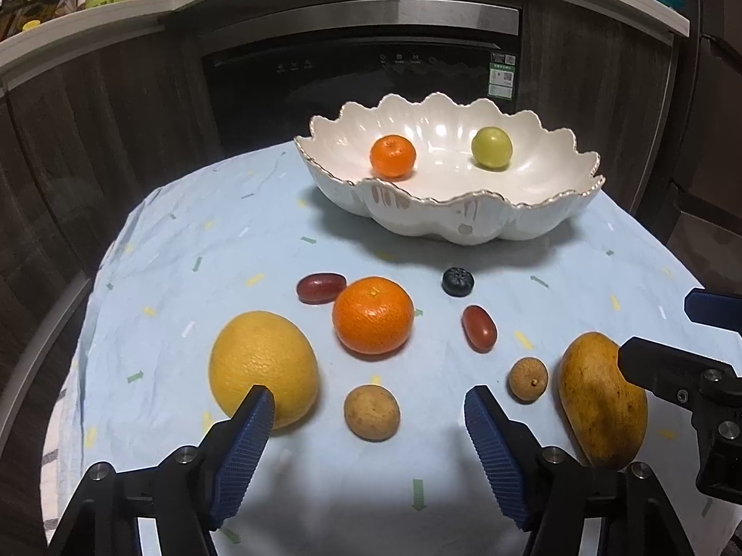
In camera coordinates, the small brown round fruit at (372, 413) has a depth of 0.142 m.
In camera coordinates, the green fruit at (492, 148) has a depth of 0.306 m.
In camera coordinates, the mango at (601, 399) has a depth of 0.123 m.
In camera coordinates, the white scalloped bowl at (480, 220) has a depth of 0.189 m.
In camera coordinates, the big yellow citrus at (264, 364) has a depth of 0.131 m.
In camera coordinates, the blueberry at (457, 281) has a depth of 0.211 m.
